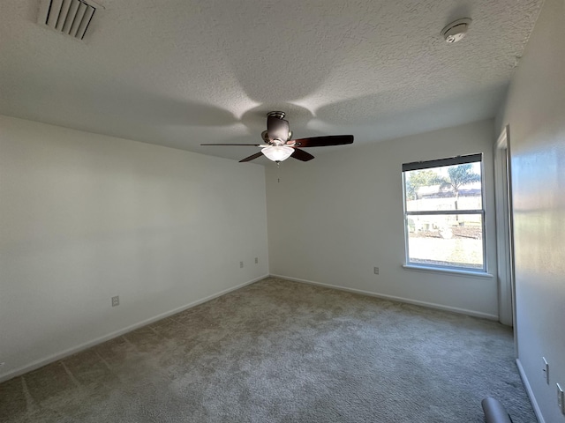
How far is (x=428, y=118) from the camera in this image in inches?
106

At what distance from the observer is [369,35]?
4.39 ft

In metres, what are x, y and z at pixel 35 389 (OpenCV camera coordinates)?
(-2.09, 1.51, 1.99)

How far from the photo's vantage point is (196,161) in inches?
150

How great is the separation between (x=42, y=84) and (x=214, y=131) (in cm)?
146

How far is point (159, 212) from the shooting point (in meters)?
3.35

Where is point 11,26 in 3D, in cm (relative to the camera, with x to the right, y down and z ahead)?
(-136, -93, 117)

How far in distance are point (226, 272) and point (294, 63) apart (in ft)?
11.6

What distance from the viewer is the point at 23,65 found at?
4.83 ft

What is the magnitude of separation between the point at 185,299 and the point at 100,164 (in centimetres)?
218

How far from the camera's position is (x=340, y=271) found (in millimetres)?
4078

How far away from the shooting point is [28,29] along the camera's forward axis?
119 cm

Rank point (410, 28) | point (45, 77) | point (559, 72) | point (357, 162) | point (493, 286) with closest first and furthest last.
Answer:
point (559, 72) < point (410, 28) < point (45, 77) < point (493, 286) < point (357, 162)

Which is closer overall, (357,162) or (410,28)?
(410,28)

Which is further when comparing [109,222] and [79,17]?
[109,222]

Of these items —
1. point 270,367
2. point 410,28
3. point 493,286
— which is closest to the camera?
point 410,28

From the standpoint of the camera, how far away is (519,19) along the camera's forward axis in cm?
127

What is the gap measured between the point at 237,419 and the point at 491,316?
3094 mm

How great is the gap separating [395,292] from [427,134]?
7.61 feet

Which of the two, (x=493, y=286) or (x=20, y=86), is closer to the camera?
(x=20, y=86)

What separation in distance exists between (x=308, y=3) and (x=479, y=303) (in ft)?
11.9

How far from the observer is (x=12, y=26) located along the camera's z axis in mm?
1173

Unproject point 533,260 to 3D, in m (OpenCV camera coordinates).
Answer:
(1.59, 0.31, 1.48)
